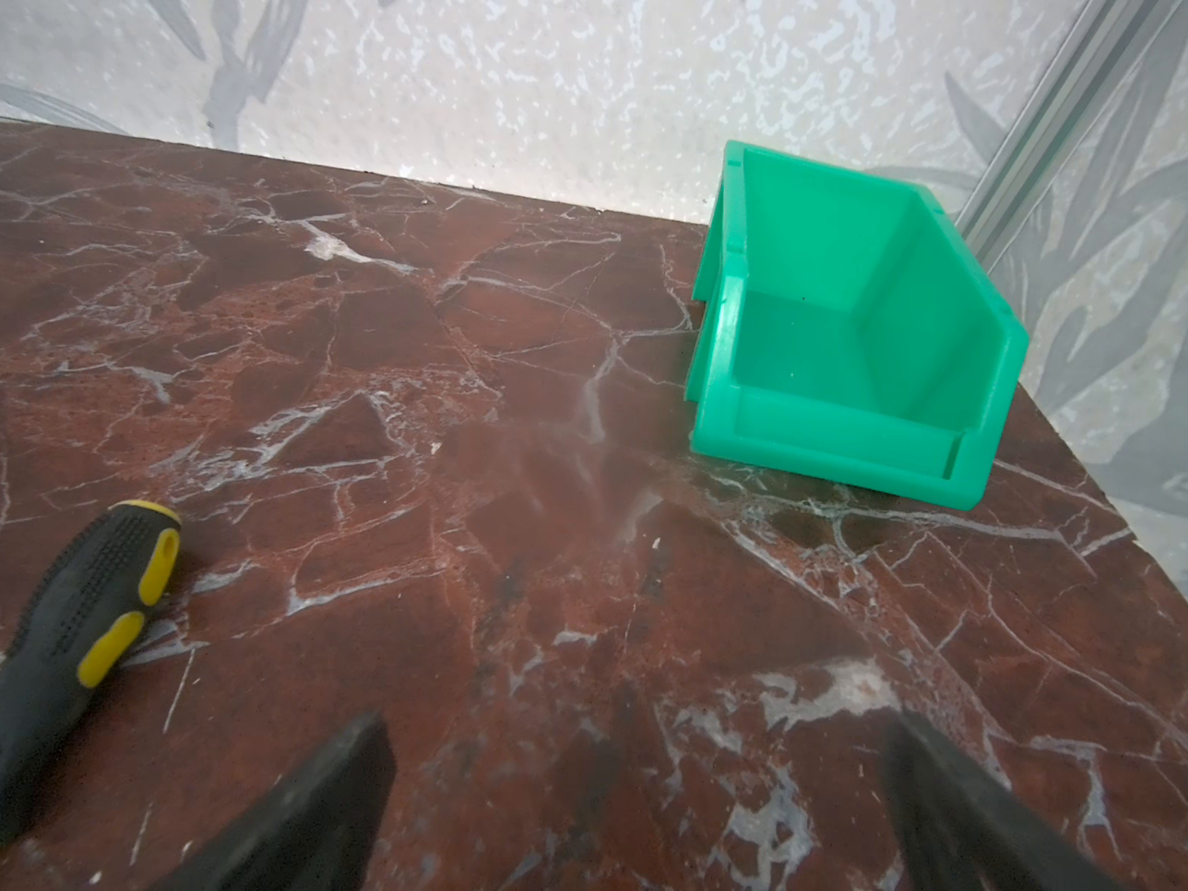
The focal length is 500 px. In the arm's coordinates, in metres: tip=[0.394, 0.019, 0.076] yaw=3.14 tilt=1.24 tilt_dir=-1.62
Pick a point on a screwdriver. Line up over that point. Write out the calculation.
Screwdriver: pixel (101, 589)
Spot straight below the gripper: (594, 814)
Error right in the picture: about -0.143 m
Error up in the picture: about 0.044 m
Picture right, in the arm's axes = (cos(yaw), sin(yaw)) = (cos(3.14), sin(3.14)) = (-1.000, 0.002)
Picture up, in the arm's axes = (-sin(yaw), cos(yaw)) = (-0.002, -1.000)
Move = error right * picture right + error up * picture up = -0.143 * (-1.000, 0.002) + 0.044 * (-0.002, -1.000) = (0.143, -0.044) m
New position = tip + move = (0.394, 0.019) + (0.143, -0.044) = (0.537, -0.025) m
Length of the move = sqrt(0.143^2 + (-0.044)^2) = 0.150 m
Lined up to begin with (within 0.02 m)? 0.150 >= 0.02, so no
